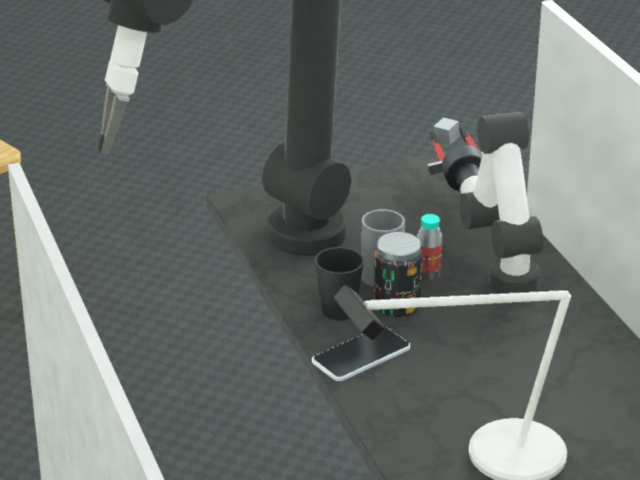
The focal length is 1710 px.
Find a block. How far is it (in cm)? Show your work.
Position in the image: (447, 131)
Edge pixels: (447, 118), (447, 143)
Apparent size = 143 - 118 = 25 px
Real size ≈ 4.7 cm
Distance = focal length * real size / apparent size = 1710 * 4.7 / 25 = 321.5 cm
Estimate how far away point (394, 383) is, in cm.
268.6
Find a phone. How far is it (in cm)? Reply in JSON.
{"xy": [360, 354], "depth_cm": 273.9}
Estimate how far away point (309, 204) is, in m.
2.94
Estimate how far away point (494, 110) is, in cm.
520.0
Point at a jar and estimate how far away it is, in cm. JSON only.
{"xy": [397, 270], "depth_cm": 278.9}
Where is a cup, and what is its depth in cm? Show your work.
Position in the image: (336, 275)
Edge pixels: (339, 247), (339, 320)
Apparent size = 320 - 247 = 73 px
Real size ≈ 12.1 cm
Distance = focal length * real size / apparent size = 1710 * 12.1 / 73 = 283.4 cm
